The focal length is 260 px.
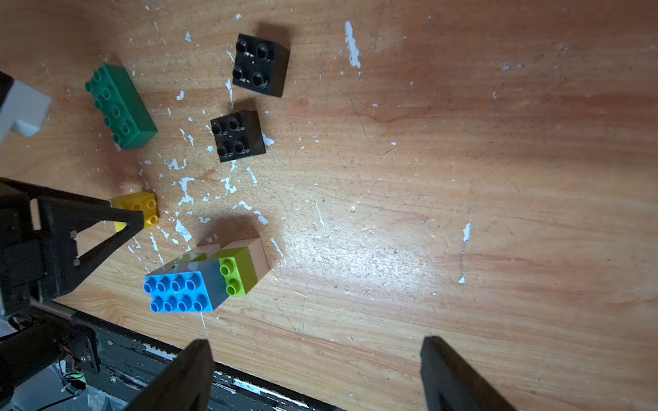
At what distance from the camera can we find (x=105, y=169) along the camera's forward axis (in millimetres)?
279

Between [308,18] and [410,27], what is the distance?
6.9cm

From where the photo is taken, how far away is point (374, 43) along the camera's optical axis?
0.560ft

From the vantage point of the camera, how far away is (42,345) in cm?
37.1

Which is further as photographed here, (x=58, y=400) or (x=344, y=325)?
(x=58, y=400)

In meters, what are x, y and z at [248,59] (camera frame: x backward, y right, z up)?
(-0.179, -0.056, 0.095)

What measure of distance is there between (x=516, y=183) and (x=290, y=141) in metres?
0.155

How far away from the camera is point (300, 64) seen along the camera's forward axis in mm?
188

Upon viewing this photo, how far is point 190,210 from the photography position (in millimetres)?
254

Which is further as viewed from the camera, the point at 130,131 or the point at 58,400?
the point at 58,400

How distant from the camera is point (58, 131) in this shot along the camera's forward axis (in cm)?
28.8

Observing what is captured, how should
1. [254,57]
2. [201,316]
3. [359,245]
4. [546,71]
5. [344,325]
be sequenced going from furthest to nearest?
1. [201,316]
2. [344,325]
3. [359,245]
4. [254,57]
5. [546,71]

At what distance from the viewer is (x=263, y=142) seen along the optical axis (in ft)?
0.691

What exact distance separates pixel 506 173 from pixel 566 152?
30 mm

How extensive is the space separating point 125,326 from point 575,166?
48.3 cm

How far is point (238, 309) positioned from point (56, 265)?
0.487ft

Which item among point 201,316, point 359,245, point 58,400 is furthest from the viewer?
point 58,400

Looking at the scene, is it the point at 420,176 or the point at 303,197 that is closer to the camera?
the point at 420,176

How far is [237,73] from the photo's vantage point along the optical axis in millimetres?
182

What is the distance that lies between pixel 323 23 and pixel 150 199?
8.85 inches

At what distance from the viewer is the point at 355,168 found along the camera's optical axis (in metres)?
0.194

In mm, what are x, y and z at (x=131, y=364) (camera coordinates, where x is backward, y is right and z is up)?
(-361, -282, -212)

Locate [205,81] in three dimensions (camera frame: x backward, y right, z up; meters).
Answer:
(-0.215, -0.105, 0.098)
